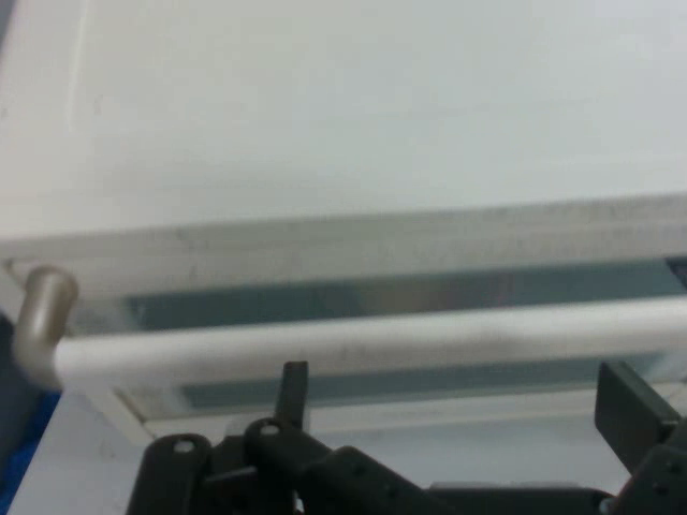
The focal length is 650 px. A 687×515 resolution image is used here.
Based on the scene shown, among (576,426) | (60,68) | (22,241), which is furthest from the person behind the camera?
(576,426)

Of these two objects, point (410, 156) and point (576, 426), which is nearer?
point (410, 156)

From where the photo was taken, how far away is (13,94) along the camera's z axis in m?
0.31

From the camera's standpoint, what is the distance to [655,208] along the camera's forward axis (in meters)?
0.28

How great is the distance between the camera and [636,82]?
0.31 m

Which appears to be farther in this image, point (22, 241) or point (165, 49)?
point (165, 49)

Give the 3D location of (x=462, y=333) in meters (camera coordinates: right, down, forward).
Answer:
(0.047, 0.031, 0.261)

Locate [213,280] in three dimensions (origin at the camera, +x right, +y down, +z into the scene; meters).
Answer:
(-0.060, 0.011, 0.299)

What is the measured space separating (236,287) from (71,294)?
7.1cm

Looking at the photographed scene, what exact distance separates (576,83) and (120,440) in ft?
1.46

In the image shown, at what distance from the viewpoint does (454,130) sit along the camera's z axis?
0.30m

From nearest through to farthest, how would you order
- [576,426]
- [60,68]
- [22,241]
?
[22,241] < [60,68] < [576,426]

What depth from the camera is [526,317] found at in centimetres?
26.8

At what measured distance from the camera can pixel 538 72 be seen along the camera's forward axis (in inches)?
12.30

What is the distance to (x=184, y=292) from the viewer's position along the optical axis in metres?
0.31

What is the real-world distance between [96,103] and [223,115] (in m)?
0.06

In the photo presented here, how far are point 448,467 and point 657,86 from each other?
34.0 centimetres

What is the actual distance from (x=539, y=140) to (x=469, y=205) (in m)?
0.05

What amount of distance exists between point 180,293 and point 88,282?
42 mm

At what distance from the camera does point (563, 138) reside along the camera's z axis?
0.29 metres

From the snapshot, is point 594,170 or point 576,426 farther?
point 576,426

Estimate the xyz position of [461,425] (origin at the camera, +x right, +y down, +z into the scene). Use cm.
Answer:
(9.8, 14.2, 54.6)

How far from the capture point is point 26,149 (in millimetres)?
297
